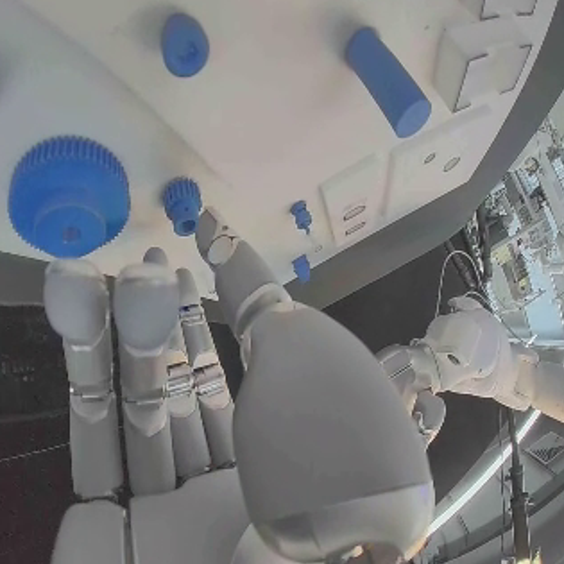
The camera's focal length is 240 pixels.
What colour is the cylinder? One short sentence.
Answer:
The cylinder is blue.
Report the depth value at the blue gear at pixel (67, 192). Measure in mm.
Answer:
73 mm.
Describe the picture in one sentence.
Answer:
A pale robot hand reaches toward a white board holding several blue parts, including toothed gears, while another robot hand is visible to the right.
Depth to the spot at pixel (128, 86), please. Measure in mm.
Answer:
70 mm.
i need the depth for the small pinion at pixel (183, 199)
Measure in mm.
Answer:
125 mm.
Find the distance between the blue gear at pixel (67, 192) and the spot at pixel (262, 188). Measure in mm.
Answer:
120 mm.
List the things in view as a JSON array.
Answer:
["large gear", "small gear", "cylinder", "rounded oval piece", "small connector-like pieces", "board", "robot hand", "second robot hand"]
